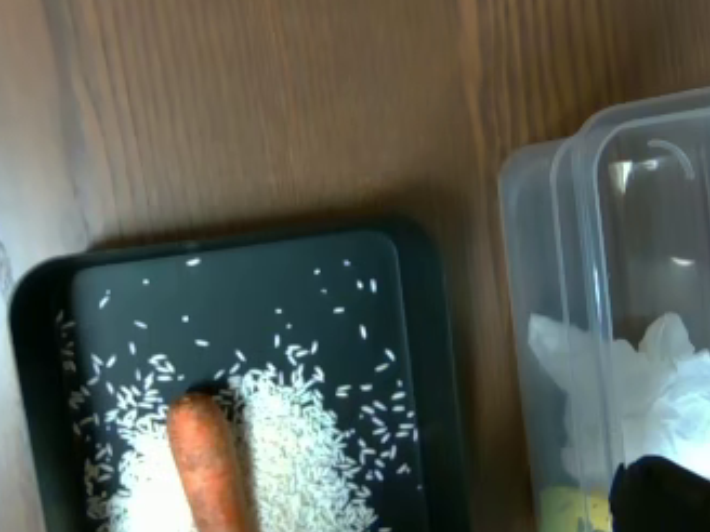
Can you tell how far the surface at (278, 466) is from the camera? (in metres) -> Looks like 0.349m.
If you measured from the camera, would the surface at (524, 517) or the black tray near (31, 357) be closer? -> The black tray near (31, 357), I think.
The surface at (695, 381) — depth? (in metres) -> 0.370m, roughly.
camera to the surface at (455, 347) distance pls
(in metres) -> The camera is 0.364m from the surface at (455, 347).
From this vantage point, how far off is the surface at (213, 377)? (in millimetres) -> Close to 337mm.
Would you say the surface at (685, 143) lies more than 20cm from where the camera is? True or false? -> True
